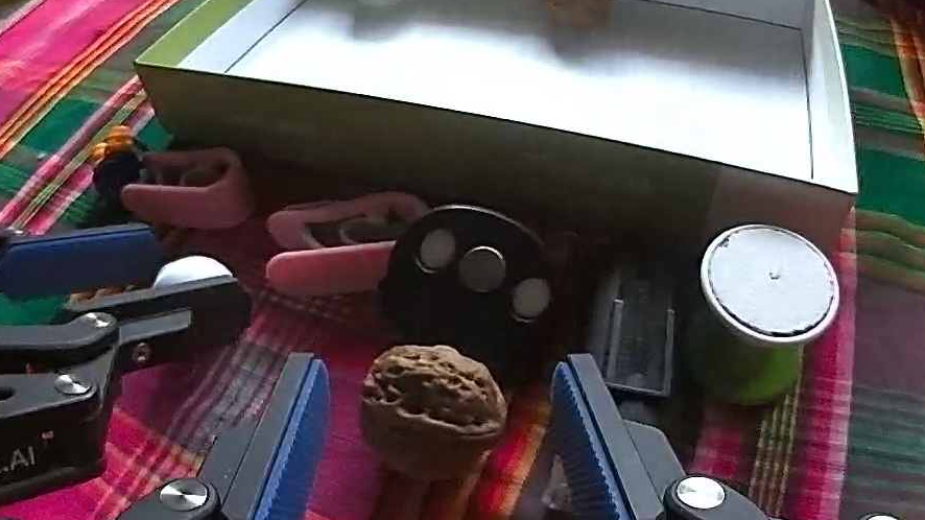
[request] Which direction word would guide someone correctly about where the white cap at (765, 280) is relative to the walnut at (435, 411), left or right?
[reply] right
[request] If a tool must reach the white cap at (765, 280) from the side not facing the walnut, is that left or right, from the camera's view?
[reply] right
